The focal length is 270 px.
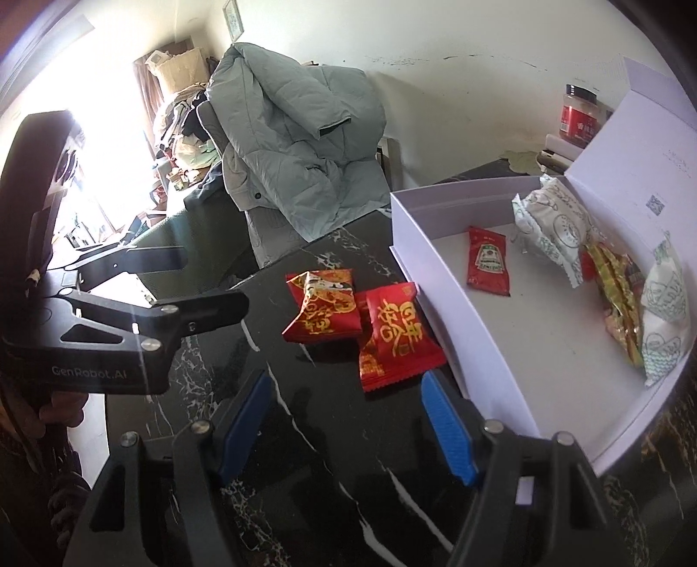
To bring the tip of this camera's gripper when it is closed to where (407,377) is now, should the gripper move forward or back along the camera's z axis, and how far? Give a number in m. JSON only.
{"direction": "forward", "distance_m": 0.022}

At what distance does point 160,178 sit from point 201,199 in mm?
2006

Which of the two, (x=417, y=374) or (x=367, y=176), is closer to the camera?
(x=417, y=374)

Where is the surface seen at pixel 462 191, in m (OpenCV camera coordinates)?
(0.101, -0.096, 0.203)

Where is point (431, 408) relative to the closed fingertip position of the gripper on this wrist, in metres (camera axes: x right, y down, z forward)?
(0.035, 0.009, -0.025)

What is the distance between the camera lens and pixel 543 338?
15.3 centimetres

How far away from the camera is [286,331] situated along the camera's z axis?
0.174 m

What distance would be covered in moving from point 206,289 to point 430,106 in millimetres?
983

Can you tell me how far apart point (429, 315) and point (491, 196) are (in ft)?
0.445

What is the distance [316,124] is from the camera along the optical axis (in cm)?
54.7

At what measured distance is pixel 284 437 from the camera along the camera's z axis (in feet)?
0.483

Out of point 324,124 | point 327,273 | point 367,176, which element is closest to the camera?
point 327,273

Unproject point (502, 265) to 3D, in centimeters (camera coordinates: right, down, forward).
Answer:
(13.0, -3.0, 19.4)

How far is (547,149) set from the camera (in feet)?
1.033

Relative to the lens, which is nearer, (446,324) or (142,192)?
(446,324)

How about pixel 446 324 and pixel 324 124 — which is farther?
pixel 324 124

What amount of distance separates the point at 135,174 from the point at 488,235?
3.372 meters

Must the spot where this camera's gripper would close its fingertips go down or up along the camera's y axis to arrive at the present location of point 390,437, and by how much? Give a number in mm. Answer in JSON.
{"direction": "down", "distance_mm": 41}

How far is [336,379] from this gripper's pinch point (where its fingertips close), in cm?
4.3

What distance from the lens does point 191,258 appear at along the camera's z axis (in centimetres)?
85.1

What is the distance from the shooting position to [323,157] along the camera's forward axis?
66.6cm

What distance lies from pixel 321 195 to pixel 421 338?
1.933ft

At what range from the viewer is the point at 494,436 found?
0.222 feet

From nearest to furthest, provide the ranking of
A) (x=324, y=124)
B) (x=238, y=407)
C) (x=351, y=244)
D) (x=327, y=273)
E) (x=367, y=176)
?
(x=238, y=407)
(x=327, y=273)
(x=351, y=244)
(x=324, y=124)
(x=367, y=176)

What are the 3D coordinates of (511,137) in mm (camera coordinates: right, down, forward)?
(351, -349, 409)

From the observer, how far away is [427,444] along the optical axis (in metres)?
0.132

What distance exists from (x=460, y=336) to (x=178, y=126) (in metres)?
2.337
